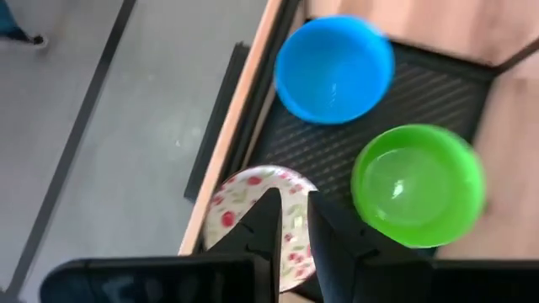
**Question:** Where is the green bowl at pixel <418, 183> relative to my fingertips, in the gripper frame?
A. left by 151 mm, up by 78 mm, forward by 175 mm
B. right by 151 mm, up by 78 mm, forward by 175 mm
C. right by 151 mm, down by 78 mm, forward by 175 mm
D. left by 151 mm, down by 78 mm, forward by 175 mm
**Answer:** C

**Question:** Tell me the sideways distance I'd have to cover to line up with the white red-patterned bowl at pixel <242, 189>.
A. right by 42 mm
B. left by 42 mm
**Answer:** B

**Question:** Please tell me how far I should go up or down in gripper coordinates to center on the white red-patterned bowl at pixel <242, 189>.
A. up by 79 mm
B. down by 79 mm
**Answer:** B

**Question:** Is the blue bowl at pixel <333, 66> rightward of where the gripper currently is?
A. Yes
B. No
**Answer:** A

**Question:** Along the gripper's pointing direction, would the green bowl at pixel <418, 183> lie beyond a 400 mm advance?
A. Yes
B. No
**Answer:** B

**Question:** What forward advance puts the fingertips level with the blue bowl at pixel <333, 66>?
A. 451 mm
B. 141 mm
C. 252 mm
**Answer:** C

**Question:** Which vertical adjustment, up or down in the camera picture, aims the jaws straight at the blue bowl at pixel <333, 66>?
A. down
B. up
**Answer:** B

